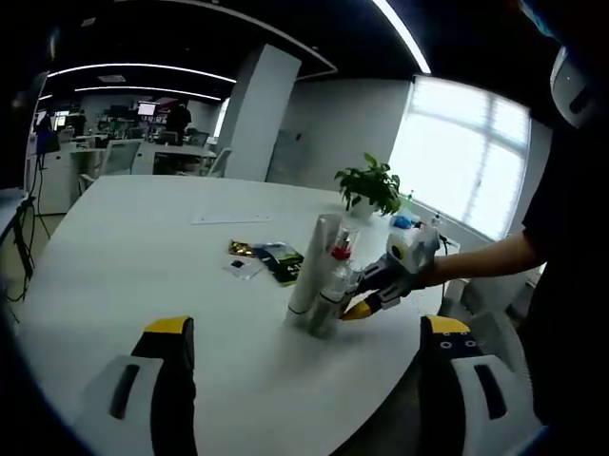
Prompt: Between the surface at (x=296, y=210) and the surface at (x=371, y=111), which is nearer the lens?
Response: the surface at (x=296, y=210)

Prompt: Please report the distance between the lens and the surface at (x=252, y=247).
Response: about 1.6 ft

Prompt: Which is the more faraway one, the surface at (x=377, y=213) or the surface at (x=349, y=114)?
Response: the surface at (x=349, y=114)

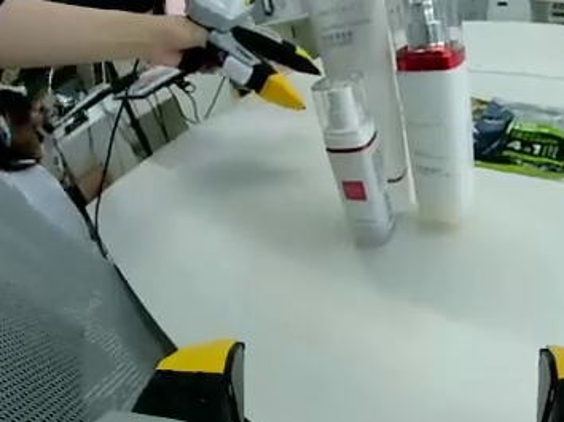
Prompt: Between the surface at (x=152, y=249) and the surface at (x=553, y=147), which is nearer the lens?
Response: the surface at (x=553, y=147)

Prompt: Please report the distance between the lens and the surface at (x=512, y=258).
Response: about 0.6 ft

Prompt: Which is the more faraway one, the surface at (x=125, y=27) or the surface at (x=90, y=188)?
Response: the surface at (x=90, y=188)

